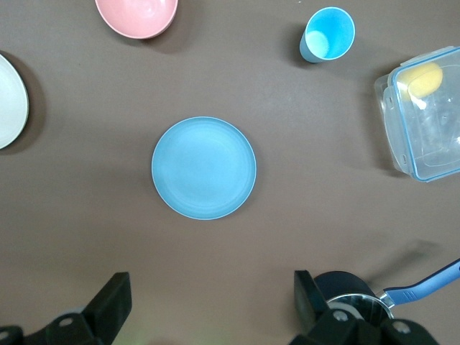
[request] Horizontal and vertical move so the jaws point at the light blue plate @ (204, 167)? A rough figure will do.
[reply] Left 0.04 meters, up 0.03 meters.
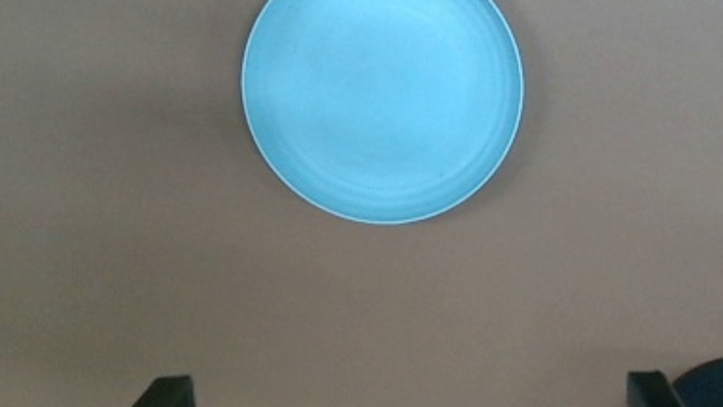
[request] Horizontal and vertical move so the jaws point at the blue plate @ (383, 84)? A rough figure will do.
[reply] Left 0.04 meters, up 0.04 meters.
